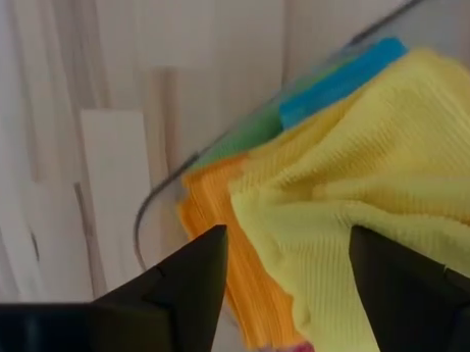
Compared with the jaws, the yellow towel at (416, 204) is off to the right.
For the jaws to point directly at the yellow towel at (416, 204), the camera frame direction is up.
